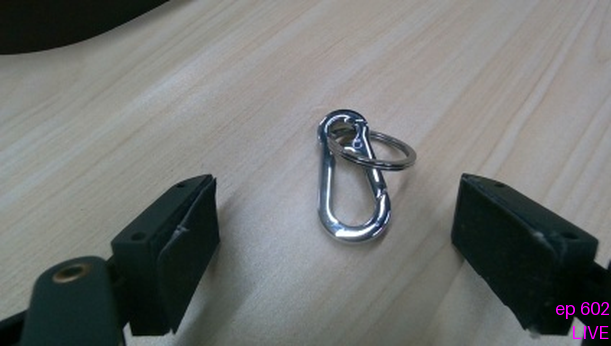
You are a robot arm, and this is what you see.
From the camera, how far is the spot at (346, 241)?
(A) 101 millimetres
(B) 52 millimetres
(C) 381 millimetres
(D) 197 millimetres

A

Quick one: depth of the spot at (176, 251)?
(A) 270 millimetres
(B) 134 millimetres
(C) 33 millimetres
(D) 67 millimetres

D

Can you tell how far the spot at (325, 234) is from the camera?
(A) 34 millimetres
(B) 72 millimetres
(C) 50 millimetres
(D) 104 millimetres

D

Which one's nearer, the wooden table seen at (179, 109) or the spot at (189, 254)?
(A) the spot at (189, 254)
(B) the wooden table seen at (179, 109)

A

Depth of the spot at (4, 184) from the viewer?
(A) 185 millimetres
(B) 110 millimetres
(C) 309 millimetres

B

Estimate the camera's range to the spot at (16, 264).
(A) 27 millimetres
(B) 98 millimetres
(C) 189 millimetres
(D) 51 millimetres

B

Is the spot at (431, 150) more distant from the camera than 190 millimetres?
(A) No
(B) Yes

A

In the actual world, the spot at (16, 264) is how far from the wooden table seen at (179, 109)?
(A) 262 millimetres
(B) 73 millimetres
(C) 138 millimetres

B

